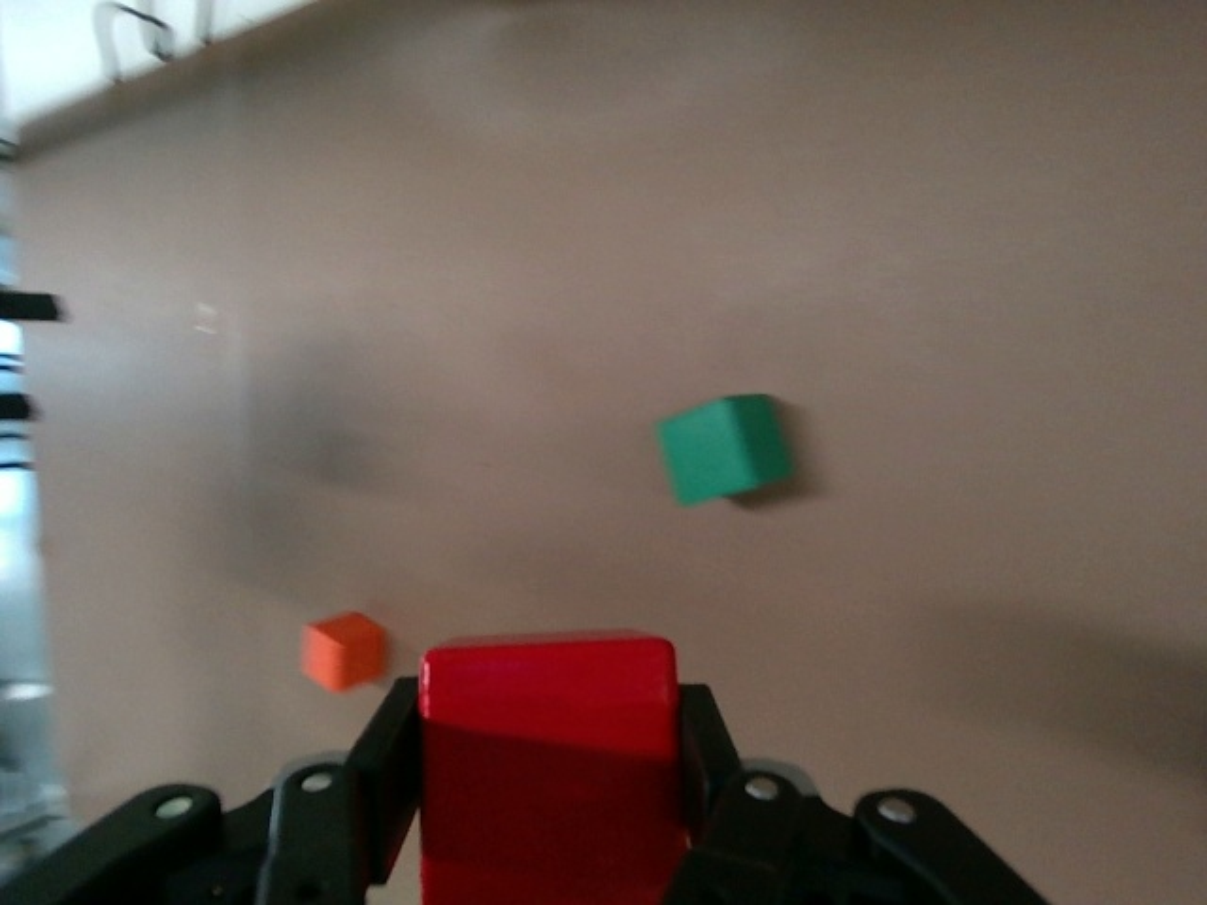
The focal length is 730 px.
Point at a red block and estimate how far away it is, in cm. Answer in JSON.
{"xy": [547, 745], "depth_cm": 13.5}
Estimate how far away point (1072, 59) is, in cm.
31.4
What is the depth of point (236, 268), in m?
0.77
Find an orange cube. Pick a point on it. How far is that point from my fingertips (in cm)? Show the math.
Where the fingertips would meet: pixel (560, 721), depth ≈ 16.4 cm
Orange cube: pixel (344, 651), depth ≈ 62.1 cm
Ahead = object depth - fingertip depth = 62.1 - 16.4 = 45.7 cm
Right of the fingertips ≈ -21.5 cm
Down from the fingertips ≈ 10.8 cm
Distance = sqrt(ahead^2 + right^2 + down^2) = sqrt(45.7^2 + (-21.5)^2 + 10.8^2) = 51.6 cm
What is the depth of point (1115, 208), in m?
0.31
